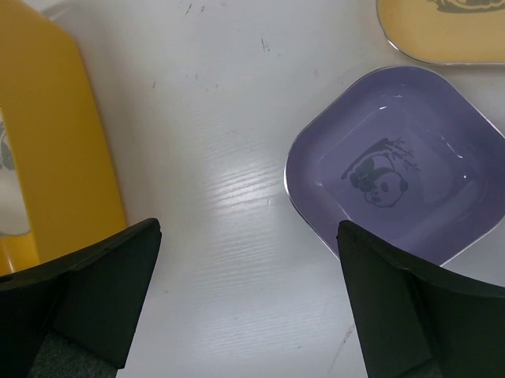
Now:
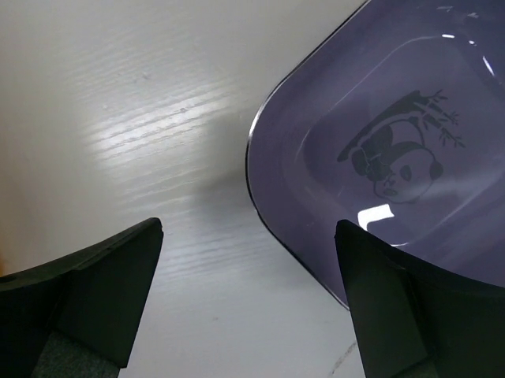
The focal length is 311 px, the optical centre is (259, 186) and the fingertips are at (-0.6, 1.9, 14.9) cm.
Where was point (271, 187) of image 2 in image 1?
[300, 189]
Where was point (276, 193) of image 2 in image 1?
[303, 193]
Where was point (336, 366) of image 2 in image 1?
[347, 336]
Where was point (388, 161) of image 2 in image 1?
[373, 179]
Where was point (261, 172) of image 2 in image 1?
[294, 178]
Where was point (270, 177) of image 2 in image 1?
[299, 183]
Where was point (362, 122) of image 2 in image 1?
[354, 156]
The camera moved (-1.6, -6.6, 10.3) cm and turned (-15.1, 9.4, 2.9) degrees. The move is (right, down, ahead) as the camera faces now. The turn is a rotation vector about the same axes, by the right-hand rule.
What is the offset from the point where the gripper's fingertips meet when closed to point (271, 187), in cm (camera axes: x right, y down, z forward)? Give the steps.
Same point in image 1: (300, 189)
Lens distortion: small
Corrected for the turn = (300, 189) rotated by (15.1, -9.4, -2.9) degrees = (247, 105)
Shift in y = 105 - 187 = -82 px
Pixels from centre = 105 - 186 = -81 px
Depth = (focal length · move down - pixels from centre · move ahead) / shift = (311 · (-6.6) - (-81) · 10.3) / (-82) = (-2052.6 - (-834.3)) / (-82) = -1218.3 / (-82) = 14.9 cm
Right of the camera = (x - centre x) · depth / focal length = (271 - 259) · 14.9 / 311 = 0.6 cm
Down from the camera = (y - centre y) · depth / focal length = (187 - 186) · 14.9 / 311 = 0.0 cm
Offset = (right, down, depth) - fingertips = (0.6, 0.0, 14.9) - (-0.6, 1.9, 14.9) = (1.2, -1.9, 0.0) cm
Between the fingers? maybe
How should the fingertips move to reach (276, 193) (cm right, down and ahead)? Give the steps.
Same point in image 1: (303, 193)
Lens distortion: small
Corrected for the turn = (303, 193) rotated by (15.1, -9.4, -2.9) degrees = (250, 109)
Shift in y = 109 - 193 = -84 px
Pixels from centre = 109 - 186 = -77 px
Depth = (focal length · move down - pixels from centre · move ahead) / shift = (311 · (-6.6) - (-77) · 10.3) / (-84) = (-2052.6 - (-793.1)) / (-84) = -1259.5 / (-84) = 15.0 cm
Right of the camera = (x - centre x) · depth / focal length = (276 - 259) · 15.0 / 311 = 0.8 cm
Down from the camera = (y - centre y) · depth / focal length = (193 - 186) · 15.0 / 311 = 0.3 cm
Offset = (right, down, depth) - fingertips = (0.8, 0.3, 15.0) - (-0.6, 1.9, 14.9) = (1.4, -1.6, 0.1) cm
Between the fingers? maybe
